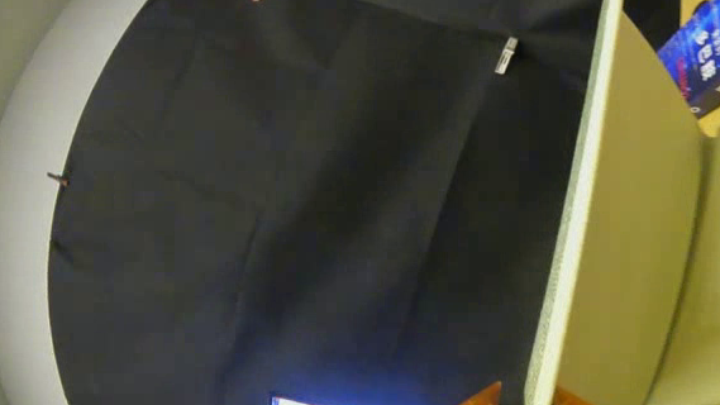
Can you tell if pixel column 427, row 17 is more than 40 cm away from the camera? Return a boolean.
True
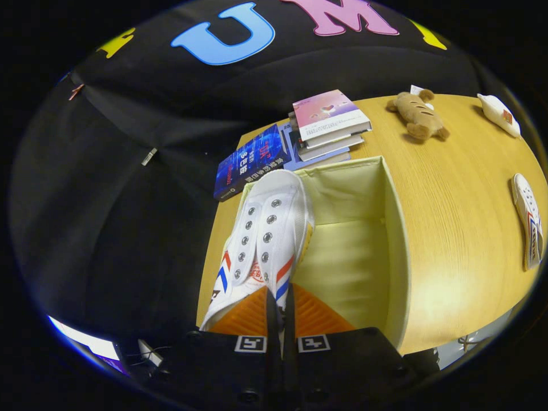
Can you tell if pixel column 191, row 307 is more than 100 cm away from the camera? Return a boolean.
False
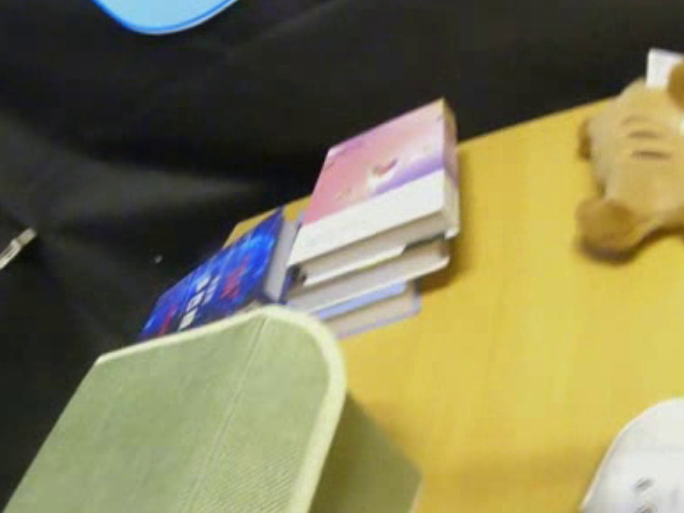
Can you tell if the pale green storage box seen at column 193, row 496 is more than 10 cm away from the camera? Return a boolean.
True
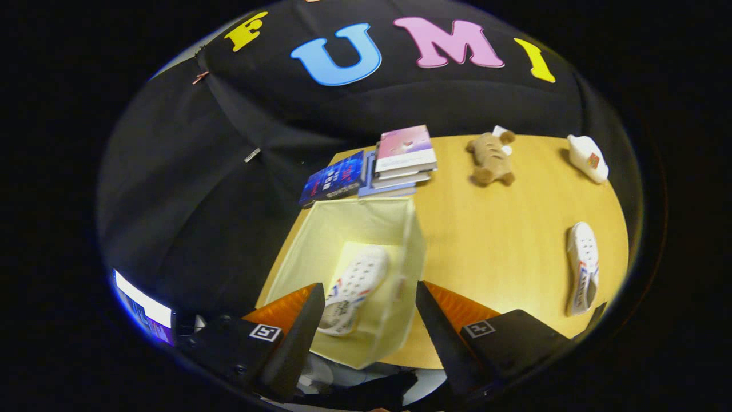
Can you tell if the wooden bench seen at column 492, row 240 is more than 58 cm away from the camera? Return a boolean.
False
